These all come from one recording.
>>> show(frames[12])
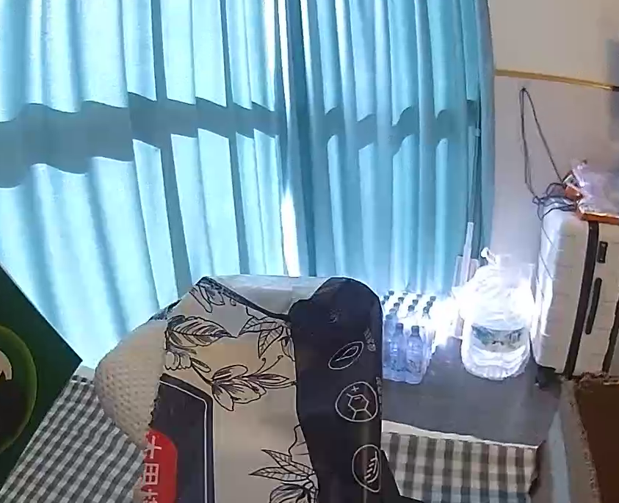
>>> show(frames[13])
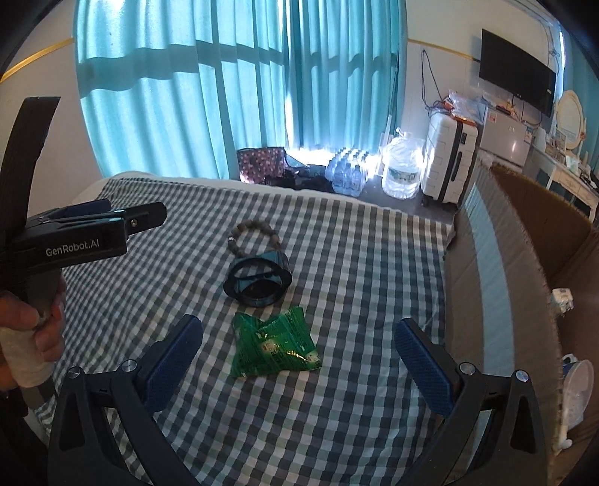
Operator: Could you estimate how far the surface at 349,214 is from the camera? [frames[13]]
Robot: Roughly 1 foot.
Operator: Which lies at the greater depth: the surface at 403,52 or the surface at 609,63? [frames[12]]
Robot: The surface at 403,52.
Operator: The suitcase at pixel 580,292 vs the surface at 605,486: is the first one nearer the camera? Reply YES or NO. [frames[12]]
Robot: NO.
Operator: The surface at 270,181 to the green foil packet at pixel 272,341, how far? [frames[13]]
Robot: Roughly 4 feet.
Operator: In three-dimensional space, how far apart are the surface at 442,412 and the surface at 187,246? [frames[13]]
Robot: Roughly 1 foot.
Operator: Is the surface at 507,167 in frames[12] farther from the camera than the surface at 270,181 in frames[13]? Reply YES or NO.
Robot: YES.
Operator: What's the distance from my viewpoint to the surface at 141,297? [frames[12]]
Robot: Roughly 4 feet.
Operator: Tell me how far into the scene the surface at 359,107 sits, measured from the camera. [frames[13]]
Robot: Roughly 5 feet.
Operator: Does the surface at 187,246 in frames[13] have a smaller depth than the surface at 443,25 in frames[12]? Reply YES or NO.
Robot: YES.
